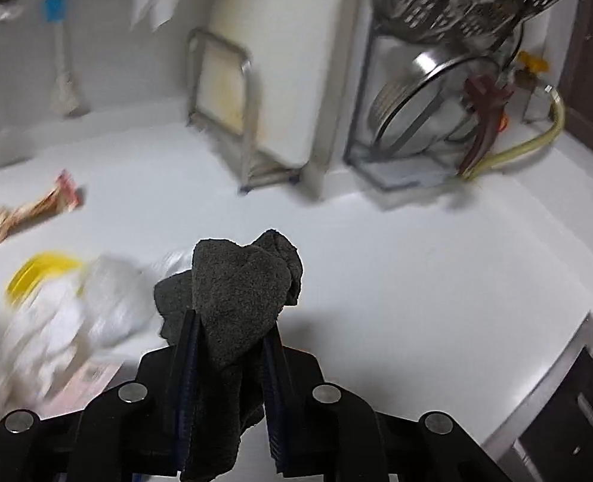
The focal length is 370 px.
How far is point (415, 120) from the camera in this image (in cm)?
34.1

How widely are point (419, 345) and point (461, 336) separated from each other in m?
0.05

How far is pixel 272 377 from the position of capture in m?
0.09

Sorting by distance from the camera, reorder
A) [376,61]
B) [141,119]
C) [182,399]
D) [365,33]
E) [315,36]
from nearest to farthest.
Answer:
[182,399] < [315,36] < [365,33] < [376,61] < [141,119]

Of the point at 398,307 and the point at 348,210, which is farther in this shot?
the point at 348,210

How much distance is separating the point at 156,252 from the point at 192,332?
26.3 centimetres

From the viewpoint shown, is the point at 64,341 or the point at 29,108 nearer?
the point at 64,341

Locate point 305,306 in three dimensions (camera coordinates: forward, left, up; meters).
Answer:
(0.328, -0.009, -0.058)

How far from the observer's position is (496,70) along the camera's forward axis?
1.082 feet

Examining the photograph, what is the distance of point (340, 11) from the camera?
10.95 inches

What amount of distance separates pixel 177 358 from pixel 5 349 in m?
0.23

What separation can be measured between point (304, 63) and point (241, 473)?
0.33 meters

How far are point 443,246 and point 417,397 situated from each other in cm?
21.6

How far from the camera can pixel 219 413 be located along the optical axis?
103 mm

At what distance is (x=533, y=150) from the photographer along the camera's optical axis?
45.3 cm

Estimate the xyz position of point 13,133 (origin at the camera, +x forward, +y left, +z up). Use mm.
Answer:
(410, 415, 166)

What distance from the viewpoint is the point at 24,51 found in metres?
0.35

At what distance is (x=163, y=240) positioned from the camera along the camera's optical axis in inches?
14.05

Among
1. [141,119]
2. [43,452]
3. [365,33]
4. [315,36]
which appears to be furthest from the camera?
[141,119]

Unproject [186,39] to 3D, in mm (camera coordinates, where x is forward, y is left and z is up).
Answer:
(485, 157, 312)

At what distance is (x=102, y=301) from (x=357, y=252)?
0.26m

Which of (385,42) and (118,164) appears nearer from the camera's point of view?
(385,42)

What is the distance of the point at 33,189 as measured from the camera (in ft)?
1.25
